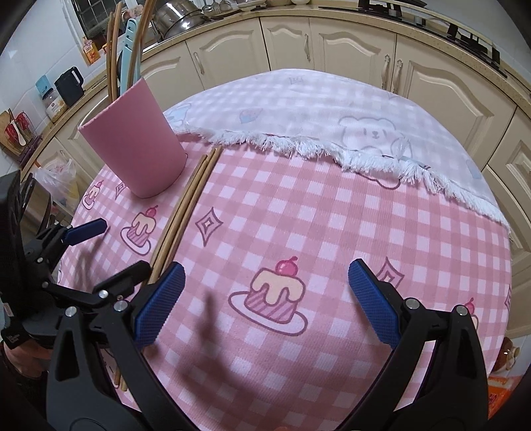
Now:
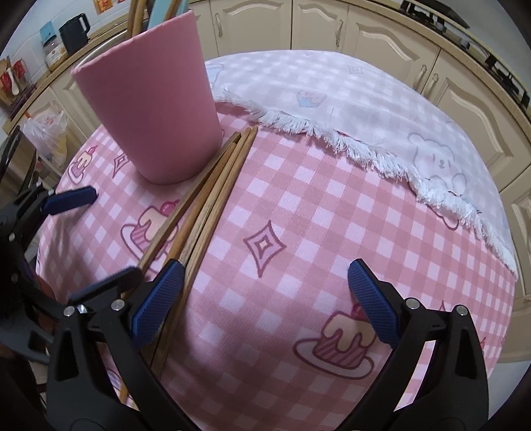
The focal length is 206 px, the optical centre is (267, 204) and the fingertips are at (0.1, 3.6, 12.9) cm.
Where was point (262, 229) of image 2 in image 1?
[207, 213]
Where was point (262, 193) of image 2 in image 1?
[208, 191]
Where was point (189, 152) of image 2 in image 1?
[160, 173]
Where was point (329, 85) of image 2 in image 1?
[269, 99]
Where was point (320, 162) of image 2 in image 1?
[252, 160]
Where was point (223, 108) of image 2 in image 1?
[188, 138]
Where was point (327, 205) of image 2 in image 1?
[254, 189]
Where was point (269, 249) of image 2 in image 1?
[211, 226]
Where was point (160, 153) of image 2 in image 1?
[140, 175]
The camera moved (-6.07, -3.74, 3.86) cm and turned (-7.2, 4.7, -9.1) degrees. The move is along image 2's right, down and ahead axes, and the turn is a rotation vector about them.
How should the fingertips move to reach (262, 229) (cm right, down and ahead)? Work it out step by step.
Same point in image 1: (207, 213)
Lens distortion: small
Corrected for the turn = (207, 213) rotated by (7.2, -4.7, 9.1) degrees = (189, 176)
Shift in x = 189 - 262 = -73 px
Pixels from centre = 189 - 267 = -78 px
Depth = (focal length * move right - pixels from centre * move ahead) / shift = (206 * (-6.07) - (-78) * 3.86) / (-73) = (-1250.42 - (-301.08)) / (-73) = -949.34 / (-73) = 13.0 cm
Right of the camera = (x - centre x) * depth / focal length = (262 - 267) * 13.0 / 206 = -0.3 cm
Down from the camera = (y - centre y) * depth / focal length = (229 - 204) * 13.0 / 206 = 1.6 cm
From the fingertips = (right, down, depth) - fingertips = (-0.3, 1.6, 13.0) - (0.1, 3.6, 12.9) = (-0.4, -2.0, 0.1) cm
If I closed now, would that point be between the fingertips? no
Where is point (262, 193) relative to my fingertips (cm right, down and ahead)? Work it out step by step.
Same point in image 1: (208, 191)
Lens distortion: small
Corrected for the turn = (208, 191) rotated by (7.2, -4.7, 9.1) degrees = (193, 153)
Shift in x = 193 - 262 = -69 px
Pixels from centre = 193 - 267 = -74 px
Depth = (focal length * move right - pixels from centre * move ahead) / shift = (206 * (-6.07) - (-74) * 3.86) / (-69) = (-1250.42 - (-285.64)) / (-69) = -964.78 / (-69) = 14.0 cm
Right of the camera = (x - centre x) * depth / focal length = (262 - 267) * 14.0 / 206 = -0.3 cm
Down from the camera = (y - centre y) * depth / focal length = (193 - 204) * 14.0 / 206 = -0.7 cm
From the fingertips = (right, down, depth) - fingertips = (-0.3, -0.7, 14.0) - (0.1, 3.6, 12.9) = (-0.4, -4.3, 1.1) cm
If I closed now, would that point be between the fingertips? no
